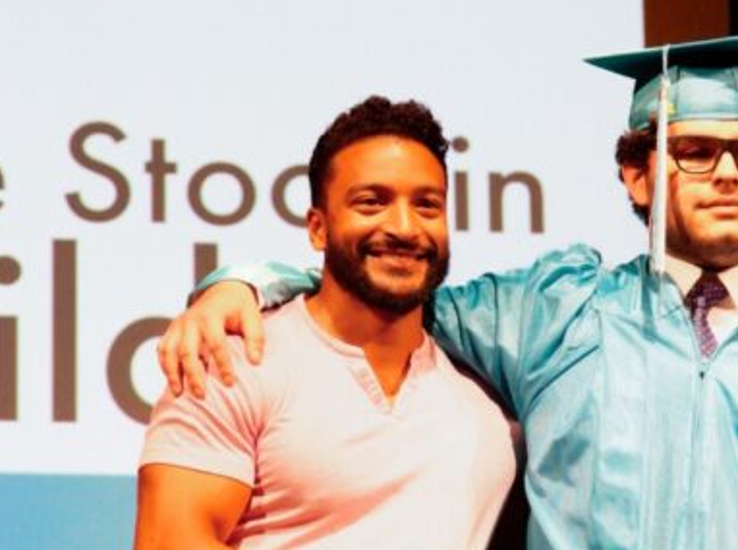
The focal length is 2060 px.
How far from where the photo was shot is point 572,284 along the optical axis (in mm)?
2595

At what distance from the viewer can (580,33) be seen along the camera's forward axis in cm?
378

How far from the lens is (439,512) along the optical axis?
2.37 meters

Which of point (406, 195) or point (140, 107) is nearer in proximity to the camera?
point (406, 195)

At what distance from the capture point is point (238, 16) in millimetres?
3727

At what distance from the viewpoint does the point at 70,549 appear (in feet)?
11.5

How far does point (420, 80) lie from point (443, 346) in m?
1.21

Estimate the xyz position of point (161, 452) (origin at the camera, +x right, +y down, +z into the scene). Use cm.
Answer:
(-24, 20, 233)

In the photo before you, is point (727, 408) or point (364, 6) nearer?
point (727, 408)

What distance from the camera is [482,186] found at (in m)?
3.69

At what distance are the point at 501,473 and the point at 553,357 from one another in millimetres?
163

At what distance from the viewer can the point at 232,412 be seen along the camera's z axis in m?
2.35

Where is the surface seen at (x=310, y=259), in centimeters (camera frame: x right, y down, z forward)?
(-11, -3, 368)

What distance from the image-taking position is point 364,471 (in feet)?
7.68

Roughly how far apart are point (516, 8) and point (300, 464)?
5.37 ft

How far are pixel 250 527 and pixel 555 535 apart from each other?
362mm

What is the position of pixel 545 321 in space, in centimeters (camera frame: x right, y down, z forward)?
(22, 6, 255)

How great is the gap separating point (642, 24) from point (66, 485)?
1.34m

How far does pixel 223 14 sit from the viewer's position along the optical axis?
147 inches

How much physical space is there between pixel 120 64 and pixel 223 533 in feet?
5.08

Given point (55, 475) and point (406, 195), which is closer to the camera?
point (406, 195)
